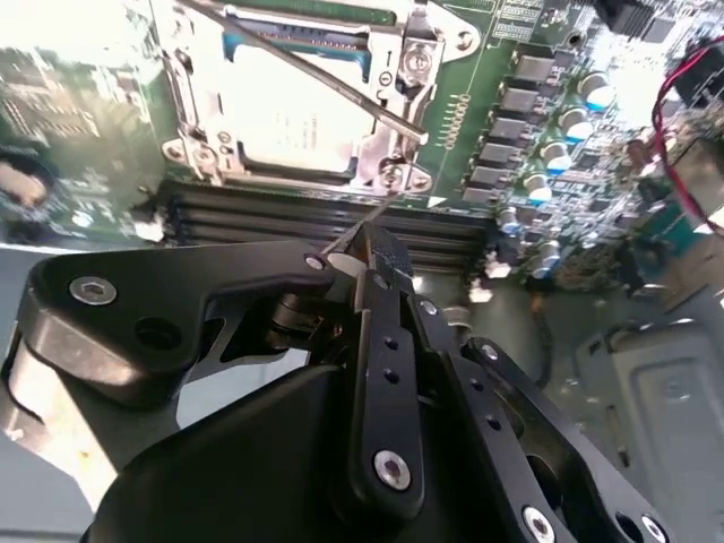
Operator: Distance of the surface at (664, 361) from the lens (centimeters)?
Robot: 17.1 cm.
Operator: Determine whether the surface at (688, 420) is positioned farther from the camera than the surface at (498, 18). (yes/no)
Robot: yes
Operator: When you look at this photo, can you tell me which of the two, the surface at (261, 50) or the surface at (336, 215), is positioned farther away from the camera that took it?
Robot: The surface at (336, 215) is further.
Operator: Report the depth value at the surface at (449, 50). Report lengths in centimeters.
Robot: Roughly 13.1 cm.
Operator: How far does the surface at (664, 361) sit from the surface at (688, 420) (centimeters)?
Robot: Just about 2.3 cm.
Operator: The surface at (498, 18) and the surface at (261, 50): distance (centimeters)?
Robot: The distance is about 6.7 cm.
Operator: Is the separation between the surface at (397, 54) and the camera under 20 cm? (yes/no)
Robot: yes
